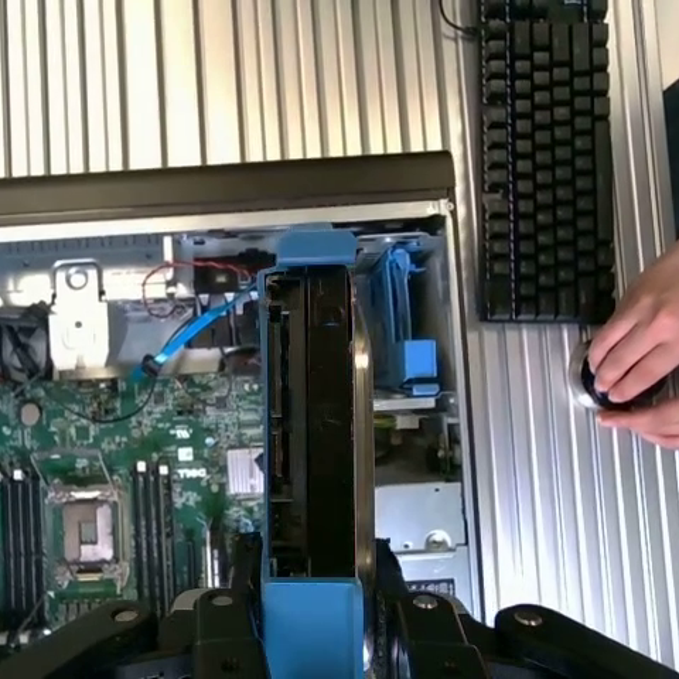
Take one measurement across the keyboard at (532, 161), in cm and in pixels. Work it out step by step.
Actual size ≈ 12.0 cm
Endpoints: (482, 162), (610, 161)
Size in pixels = √((610 − 482)² + (162 − 161)²) = 128 px
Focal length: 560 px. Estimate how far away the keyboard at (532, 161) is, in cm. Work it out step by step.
Distance from the camera = focal length × actual size ÷ size in pixels = 560 × 12.0 ÷ 128 = 52.5 cm
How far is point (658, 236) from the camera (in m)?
0.55
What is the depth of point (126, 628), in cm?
9.0
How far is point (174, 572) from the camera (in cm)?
51.7
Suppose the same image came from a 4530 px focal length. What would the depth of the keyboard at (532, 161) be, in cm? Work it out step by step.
Distance from the camera = focal length × actual size ÷ size in pixels = 4530 × 12.0 ÷ 128 = 424.7 cm
